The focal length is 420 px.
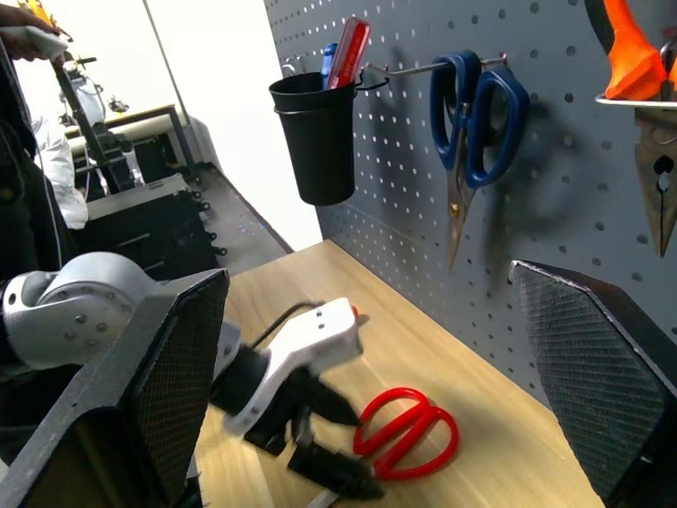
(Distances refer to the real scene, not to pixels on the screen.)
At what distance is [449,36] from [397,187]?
0.176 m

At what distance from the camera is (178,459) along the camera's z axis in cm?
7.1

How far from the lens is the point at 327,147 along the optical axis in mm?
403

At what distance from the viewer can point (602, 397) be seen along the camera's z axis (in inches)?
2.79

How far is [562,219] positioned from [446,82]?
0.118 m

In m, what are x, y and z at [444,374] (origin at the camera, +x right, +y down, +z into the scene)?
(0.115, 0.126, 0.427)

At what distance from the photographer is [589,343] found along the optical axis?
74mm

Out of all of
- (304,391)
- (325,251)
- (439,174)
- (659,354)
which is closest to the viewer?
(659,354)

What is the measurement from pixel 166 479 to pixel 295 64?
0.582m

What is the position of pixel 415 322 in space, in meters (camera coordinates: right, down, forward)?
(0.100, 0.086, 0.508)

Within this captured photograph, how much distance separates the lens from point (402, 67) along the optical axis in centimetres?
35.6

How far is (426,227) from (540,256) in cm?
14.2

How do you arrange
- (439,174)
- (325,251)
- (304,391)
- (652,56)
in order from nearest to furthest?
(652,56) < (304,391) < (439,174) < (325,251)

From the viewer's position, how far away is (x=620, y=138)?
0.212 m

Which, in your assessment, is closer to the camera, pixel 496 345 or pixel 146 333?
pixel 146 333

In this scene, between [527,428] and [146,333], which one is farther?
[527,428]

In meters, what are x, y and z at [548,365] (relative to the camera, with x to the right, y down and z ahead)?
(0.046, 0.025, 0.089)

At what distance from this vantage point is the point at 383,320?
1.732 ft

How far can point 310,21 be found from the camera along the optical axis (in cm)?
48.5

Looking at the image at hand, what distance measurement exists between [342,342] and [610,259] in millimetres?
177

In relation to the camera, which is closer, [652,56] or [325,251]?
[652,56]

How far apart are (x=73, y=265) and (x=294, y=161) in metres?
0.233

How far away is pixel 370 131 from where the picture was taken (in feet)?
1.489
